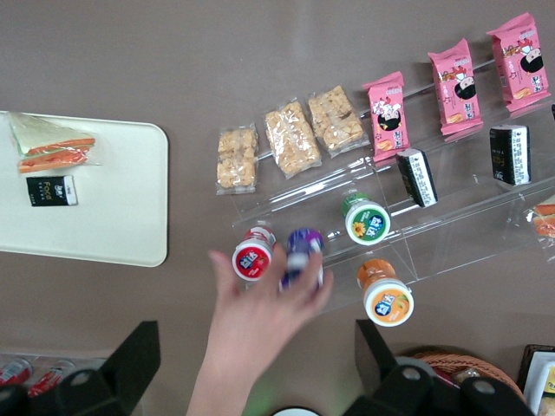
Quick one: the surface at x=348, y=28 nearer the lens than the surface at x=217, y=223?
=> Yes
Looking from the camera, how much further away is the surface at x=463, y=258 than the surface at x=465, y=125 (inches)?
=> 3.8 inches
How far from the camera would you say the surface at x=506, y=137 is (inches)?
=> 16.6 inches
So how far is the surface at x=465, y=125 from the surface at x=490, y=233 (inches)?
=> 8.1 inches
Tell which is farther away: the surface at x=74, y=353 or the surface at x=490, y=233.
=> The surface at x=74, y=353
